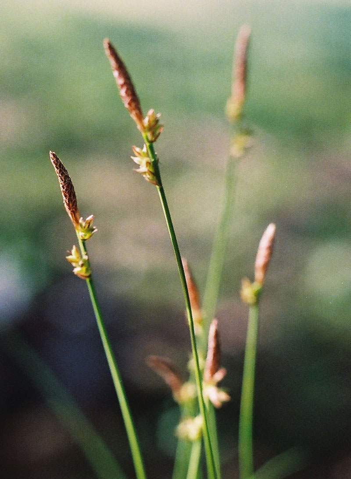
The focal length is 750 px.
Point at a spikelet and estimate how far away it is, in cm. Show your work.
Position in the image: (239, 75)
Edges: (232, 121), (245, 25)
Size in pixels = sqrt((245 - 232)^2 + (121 - 25)^2) = 97 px
Actual size ≈ 1.7 cm
Distance = focal length * actual size / size in pixels = 750 * 1.7 / 97 = 13.1 cm
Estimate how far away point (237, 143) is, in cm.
13.3
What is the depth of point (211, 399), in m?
0.11
